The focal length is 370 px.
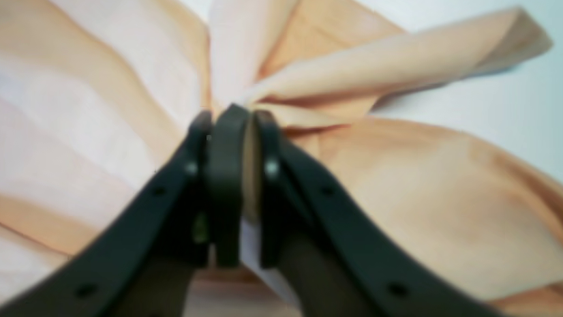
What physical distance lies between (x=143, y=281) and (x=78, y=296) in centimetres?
1.1

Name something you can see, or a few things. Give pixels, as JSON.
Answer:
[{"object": "T-shirt", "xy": [12, 116]}]

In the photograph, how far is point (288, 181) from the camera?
8.9cm

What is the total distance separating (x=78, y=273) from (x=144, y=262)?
0.010m

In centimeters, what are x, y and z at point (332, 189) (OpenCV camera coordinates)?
(1.1, 0.7, 8.3)

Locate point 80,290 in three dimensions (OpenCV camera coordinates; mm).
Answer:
(-31, 20, 54)

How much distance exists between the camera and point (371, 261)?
63 millimetres

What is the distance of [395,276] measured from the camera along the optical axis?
61mm

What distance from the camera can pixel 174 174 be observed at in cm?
8.5

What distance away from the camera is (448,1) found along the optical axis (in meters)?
0.233

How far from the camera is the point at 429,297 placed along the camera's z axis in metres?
0.057

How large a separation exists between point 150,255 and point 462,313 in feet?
0.161

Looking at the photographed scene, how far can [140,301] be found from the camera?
0.061 metres

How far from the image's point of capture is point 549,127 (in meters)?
0.234
